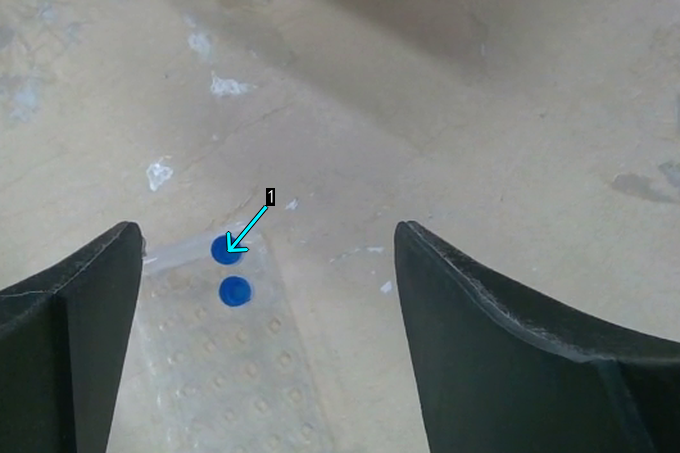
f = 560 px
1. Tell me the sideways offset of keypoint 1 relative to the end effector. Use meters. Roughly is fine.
0.02 m left
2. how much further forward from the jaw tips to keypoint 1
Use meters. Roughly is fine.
0.04 m
